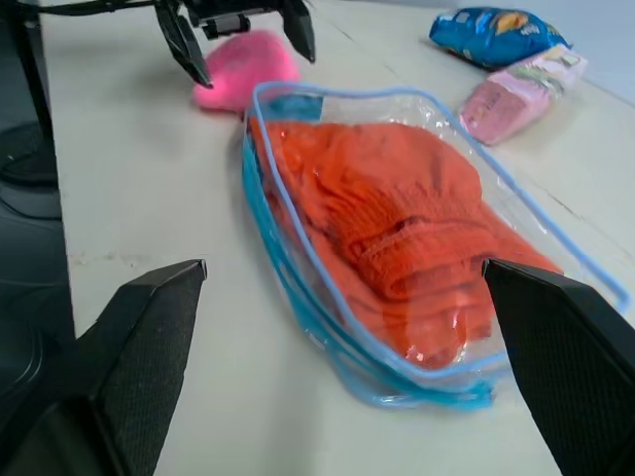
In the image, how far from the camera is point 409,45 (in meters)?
0.658

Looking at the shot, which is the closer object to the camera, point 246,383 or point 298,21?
point 246,383

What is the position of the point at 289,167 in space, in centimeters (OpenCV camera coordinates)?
(-1.9, -4.7, 27.1)

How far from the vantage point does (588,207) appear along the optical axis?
0.381 m

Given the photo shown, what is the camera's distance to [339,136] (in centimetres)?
29.9

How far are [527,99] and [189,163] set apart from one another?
1.088ft

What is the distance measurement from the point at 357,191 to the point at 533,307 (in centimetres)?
18.1

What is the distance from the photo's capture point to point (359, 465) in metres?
0.177

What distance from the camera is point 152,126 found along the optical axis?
0.334m

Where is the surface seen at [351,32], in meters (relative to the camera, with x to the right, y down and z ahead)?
(0.055, -0.333, 0.655)

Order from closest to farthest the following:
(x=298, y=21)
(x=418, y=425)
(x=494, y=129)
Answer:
(x=418, y=425) < (x=298, y=21) < (x=494, y=129)

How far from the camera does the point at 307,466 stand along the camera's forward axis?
0.567ft

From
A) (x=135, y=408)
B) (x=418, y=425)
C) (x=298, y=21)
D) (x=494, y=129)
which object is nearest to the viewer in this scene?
(x=135, y=408)

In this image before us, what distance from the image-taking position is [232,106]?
0.345 meters

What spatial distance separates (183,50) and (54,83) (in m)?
0.166

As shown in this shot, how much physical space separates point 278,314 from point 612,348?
176 mm

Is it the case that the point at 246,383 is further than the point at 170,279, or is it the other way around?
the point at 246,383

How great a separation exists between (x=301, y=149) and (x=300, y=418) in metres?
0.176

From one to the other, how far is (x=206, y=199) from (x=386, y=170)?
0.411 feet

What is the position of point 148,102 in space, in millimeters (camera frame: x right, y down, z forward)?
(-151, -121, 359)

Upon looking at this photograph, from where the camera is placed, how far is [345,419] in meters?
0.190

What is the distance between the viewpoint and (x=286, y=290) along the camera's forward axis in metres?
0.230

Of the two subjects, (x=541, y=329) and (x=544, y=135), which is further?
(x=544, y=135)
